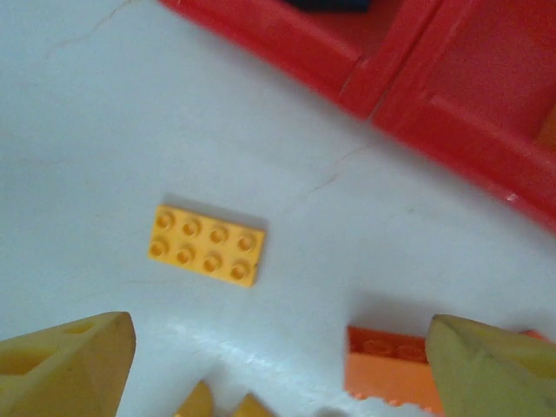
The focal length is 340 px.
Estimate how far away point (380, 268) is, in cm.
18.1
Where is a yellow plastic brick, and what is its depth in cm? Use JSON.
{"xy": [200, 243], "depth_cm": 18.8}
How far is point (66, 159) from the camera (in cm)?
21.1
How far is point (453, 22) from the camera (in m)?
0.106
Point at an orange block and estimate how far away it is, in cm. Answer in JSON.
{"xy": [387, 365], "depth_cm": 15.3}
